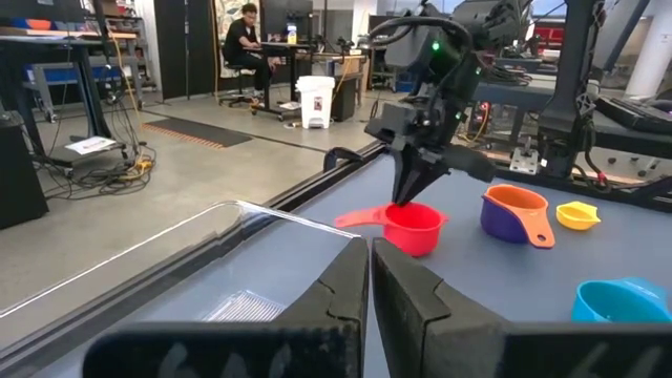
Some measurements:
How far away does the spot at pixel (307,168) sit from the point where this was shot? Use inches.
It's about 118.9in away.
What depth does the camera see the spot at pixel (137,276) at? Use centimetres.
Somewhere near 31.9cm.
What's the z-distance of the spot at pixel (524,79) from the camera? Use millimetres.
It's roughly 1095mm from the lens.
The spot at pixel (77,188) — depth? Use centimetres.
Approximately 243.8cm.
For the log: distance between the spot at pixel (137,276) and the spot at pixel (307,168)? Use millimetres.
Estimated: 2719mm.
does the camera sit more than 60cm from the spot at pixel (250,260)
No.
